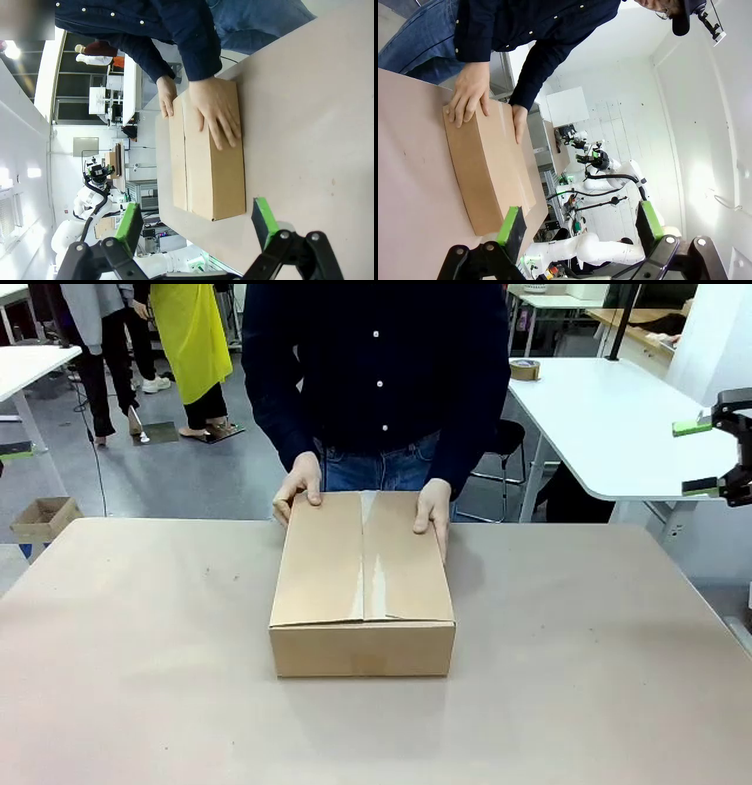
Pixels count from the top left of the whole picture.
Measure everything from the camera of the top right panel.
> how far away is the box at <489, 169> from the camera in this shot
A rough figure will do.
47 cm
> The spot at <648, 121> is how far from the camera? A rough figure will do.
309 cm
> The spot at <661, 110> from the box at <489, 169>, distance? A rough figure will do.
313 cm
> what depth is the spot at <550, 106> at
A rough figure will do.
235 cm
> Depth estimate for the spot at <661, 110>, please. A rough figure will do.
305 cm
